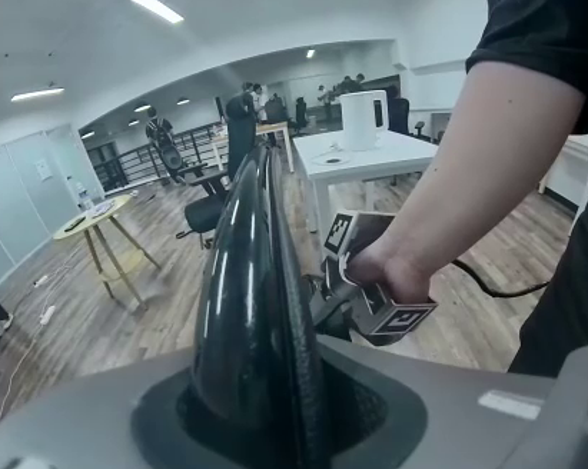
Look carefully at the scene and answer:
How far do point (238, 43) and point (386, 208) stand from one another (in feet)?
13.311

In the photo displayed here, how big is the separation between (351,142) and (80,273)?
9.459 feet

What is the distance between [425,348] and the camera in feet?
2.766

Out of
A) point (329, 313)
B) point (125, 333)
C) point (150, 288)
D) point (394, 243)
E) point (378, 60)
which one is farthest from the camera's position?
point (378, 60)

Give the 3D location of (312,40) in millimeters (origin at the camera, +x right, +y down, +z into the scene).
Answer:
(423, -3676, 3272)

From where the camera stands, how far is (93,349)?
98.3 centimetres

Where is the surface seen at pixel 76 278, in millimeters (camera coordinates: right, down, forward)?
(-2365, 500, 1690)

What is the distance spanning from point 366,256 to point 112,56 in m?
5.784

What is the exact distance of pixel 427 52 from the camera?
252.9 cm

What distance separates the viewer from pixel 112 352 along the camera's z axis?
97.7cm

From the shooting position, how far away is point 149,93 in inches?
137.73

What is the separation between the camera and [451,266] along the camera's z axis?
1193 millimetres

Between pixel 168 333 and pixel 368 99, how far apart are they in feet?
5.186

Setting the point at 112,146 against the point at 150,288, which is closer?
the point at 150,288

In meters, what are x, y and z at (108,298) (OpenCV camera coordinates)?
(-1.538, 0.547, 1.400)

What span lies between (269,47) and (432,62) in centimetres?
286.5

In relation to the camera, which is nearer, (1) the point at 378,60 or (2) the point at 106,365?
(2) the point at 106,365

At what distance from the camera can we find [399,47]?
3149 mm

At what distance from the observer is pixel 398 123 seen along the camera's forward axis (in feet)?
5.995

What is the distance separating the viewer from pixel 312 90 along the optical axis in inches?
175.65

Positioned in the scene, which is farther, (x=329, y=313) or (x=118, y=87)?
(x=118, y=87)

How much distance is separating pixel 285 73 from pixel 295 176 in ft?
9.459

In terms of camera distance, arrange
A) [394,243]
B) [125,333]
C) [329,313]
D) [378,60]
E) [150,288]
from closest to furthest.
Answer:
[394,243] < [329,313] < [125,333] < [150,288] < [378,60]
